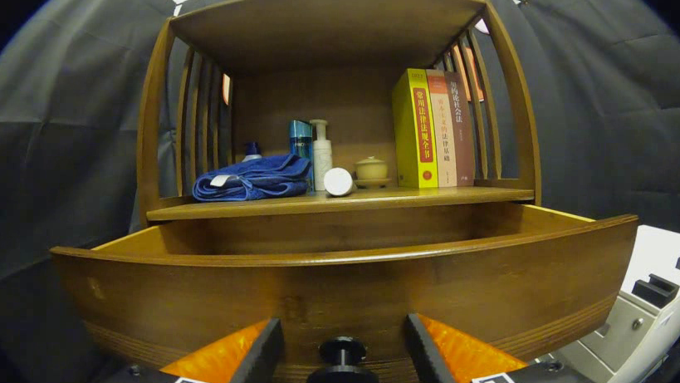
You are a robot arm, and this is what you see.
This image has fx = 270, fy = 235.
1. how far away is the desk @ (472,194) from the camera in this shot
32.0 cm
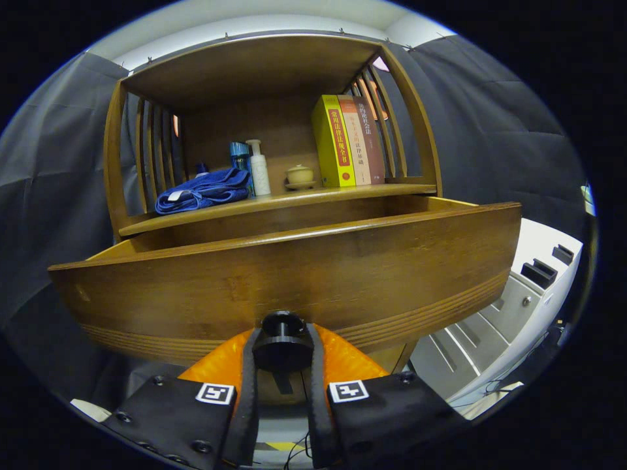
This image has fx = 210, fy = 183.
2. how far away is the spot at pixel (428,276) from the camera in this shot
16.0 cm
